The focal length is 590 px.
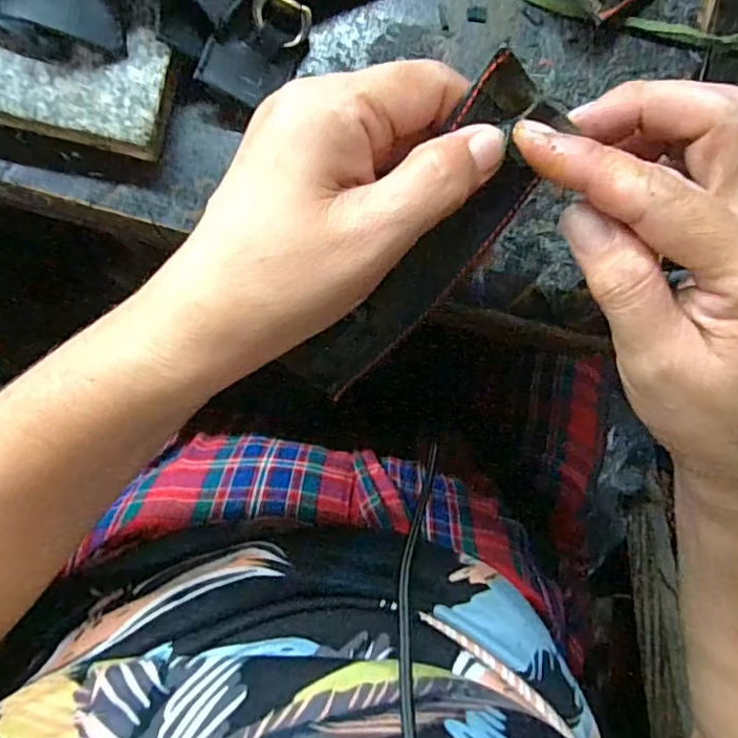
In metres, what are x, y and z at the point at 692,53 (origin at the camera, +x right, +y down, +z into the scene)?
(0.150, -0.147, 0.254)

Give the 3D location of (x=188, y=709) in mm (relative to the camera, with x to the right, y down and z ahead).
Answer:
(-61, 114, 216)

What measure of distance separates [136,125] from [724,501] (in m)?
0.249

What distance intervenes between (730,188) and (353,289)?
115 mm

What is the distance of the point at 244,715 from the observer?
0.732 ft

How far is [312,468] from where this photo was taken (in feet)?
1.137

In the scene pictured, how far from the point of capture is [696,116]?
0.529ft

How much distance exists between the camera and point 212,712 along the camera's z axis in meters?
0.219

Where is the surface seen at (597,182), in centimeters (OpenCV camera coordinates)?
(6.4, -5.2, 15.8)

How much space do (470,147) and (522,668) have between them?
240 millimetres

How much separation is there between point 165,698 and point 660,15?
0.346 m

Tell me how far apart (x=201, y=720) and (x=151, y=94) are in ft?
0.732

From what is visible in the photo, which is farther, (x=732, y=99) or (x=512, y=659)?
(x=512, y=659)

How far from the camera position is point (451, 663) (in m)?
0.275

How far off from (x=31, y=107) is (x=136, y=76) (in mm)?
39

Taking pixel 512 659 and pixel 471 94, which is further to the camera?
pixel 512 659

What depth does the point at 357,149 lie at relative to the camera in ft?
0.531

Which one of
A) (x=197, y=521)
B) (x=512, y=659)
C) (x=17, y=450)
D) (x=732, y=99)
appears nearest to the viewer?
(x=732, y=99)

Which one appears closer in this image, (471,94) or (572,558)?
(471,94)

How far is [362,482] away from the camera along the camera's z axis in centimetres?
34.1

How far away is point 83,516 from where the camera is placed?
243 mm

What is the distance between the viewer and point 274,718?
22.7 centimetres

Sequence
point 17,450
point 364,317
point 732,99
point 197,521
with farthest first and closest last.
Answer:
point 364,317
point 197,521
point 17,450
point 732,99
